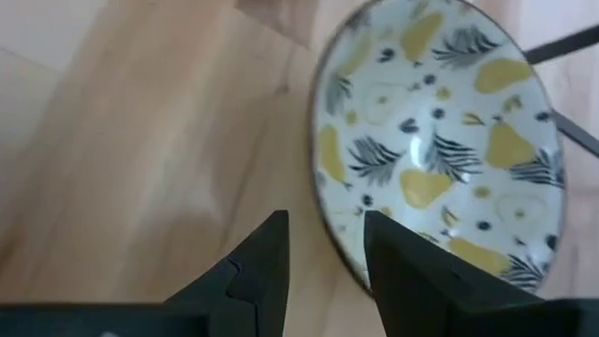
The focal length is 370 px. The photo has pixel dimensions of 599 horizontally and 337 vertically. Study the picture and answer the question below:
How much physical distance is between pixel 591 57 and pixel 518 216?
0.213m

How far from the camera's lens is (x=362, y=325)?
0.554ft

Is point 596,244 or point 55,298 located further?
point 596,244

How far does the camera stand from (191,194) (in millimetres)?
142

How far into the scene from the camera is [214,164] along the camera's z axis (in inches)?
5.82

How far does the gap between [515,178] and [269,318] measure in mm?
140

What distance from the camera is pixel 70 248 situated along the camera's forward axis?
0.402 ft

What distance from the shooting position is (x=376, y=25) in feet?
0.432

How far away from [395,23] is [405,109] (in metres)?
0.048

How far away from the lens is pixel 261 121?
15.9cm

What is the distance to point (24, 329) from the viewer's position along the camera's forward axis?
36 mm

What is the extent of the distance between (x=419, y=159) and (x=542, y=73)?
0.146m

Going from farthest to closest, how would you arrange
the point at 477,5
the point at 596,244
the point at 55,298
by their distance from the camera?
the point at 596,244
the point at 477,5
the point at 55,298

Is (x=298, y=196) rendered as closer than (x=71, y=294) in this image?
No

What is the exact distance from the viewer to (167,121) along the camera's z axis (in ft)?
0.465

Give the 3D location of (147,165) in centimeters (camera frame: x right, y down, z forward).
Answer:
(-5.7, -0.1, 13.6)

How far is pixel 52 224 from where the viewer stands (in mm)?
121

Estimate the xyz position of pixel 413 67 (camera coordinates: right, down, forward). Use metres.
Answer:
(0.050, -0.044, 0.163)

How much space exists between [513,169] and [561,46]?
3.21 inches

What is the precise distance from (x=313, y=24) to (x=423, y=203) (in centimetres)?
10.0

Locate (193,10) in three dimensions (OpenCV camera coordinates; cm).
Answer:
(-4.4, -6.6, 15.1)

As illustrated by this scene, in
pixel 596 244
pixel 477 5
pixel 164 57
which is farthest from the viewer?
pixel 596 244

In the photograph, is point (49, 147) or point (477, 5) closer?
point (49, 147)
